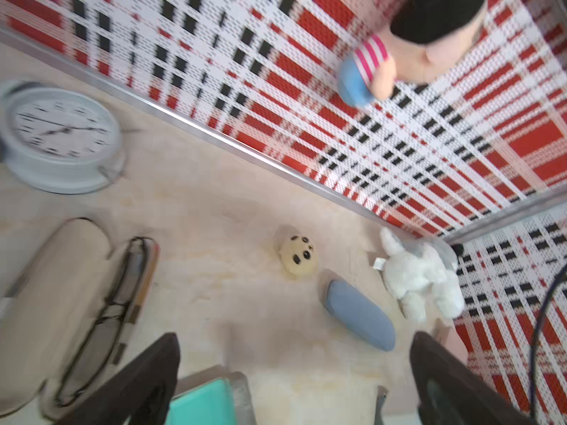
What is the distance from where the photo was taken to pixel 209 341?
0.307 meters

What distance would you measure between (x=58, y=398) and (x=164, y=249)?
0.159 metres

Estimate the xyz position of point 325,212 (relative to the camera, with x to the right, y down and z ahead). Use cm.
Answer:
(9.6, 0.0, 53.8)

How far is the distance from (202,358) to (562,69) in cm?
66.4

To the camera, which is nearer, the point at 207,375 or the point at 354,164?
the point at 207,375

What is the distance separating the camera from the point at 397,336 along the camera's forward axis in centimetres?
48.2

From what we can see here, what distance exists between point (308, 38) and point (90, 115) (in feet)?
1.049

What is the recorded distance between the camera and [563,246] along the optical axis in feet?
1.740

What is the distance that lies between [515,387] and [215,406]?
0.698m

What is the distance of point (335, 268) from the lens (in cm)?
47.8

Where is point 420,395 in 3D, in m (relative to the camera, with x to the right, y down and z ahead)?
(0.051, 0.063, 0.087)

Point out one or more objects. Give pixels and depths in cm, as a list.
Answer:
- teal case (207, 401): 25.9 cm

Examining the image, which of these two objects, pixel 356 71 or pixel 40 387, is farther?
pixel 356 71

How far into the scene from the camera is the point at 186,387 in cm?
27.5

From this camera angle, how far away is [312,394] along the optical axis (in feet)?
1.127

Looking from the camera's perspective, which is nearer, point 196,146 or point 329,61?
point 329,61

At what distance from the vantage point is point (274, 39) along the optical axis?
1.219ft

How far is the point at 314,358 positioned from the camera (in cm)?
36.8
